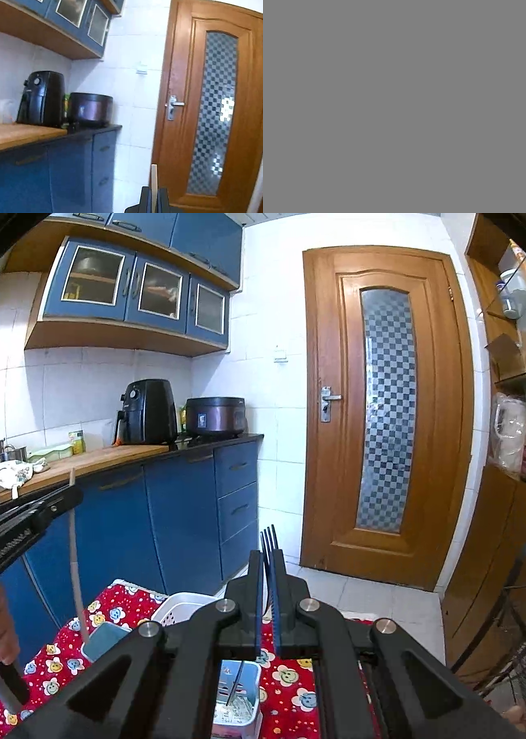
Point 147,96 is at a depth of 133 cm.
Of the two, point 51,87 and point 173,197, the one nearest the camera is point 51,87.
The photo places point 214,25 at a depth of 121 cm.
The distance between the lens and point 80,60 is 150 cm.
The distance from the camera to point 205,151 is 119 cm.
From the viewpoint of this photo, point 251,86 is 112 cm away.
